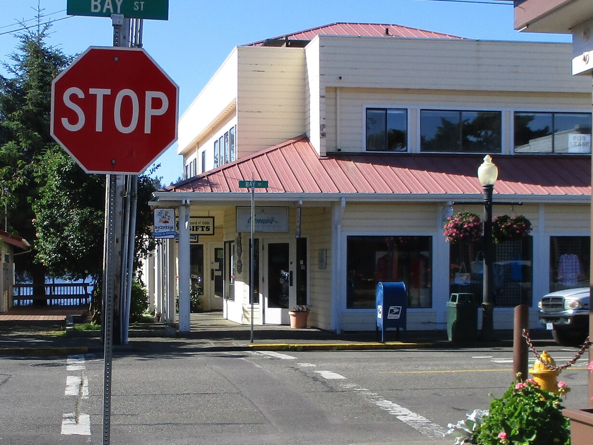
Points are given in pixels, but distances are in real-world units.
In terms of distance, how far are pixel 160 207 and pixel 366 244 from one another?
198 inches

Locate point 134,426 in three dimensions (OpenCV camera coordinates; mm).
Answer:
(-1709, 2153, 9227)

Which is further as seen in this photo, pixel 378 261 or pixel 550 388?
pixel 378 261

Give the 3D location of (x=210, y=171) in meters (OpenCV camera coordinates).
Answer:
(-2.05, -1.21, 20.86)

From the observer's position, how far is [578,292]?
17888 millimetres

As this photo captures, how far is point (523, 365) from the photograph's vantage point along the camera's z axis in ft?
23.9

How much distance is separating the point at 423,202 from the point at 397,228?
2.87 feet

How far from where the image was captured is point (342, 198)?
1960cm

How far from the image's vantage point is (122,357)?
1556 centimetres

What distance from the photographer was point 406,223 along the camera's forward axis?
67.2 feet

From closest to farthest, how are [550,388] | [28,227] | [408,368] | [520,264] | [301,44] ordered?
[550,388]
[408,368]
[520,264]
[301,44]
[28,227]

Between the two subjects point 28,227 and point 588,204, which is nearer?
point 588,204

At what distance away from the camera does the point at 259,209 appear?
20.5 meters

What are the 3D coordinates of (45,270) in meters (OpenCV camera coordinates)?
(-11.75, 2.24, 40.82)

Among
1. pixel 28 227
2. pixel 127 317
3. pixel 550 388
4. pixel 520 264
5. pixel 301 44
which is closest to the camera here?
pixel 550 388

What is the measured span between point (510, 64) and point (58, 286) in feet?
79.3

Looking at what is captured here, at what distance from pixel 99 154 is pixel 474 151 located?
18061 millimetres

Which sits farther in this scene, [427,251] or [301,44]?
[301,44]

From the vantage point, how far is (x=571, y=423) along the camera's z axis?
5.04m

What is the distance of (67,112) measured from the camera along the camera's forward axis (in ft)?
16.8

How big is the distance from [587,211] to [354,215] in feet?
18.9

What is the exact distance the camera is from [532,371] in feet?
24.3

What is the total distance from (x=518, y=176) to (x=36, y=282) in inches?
1076
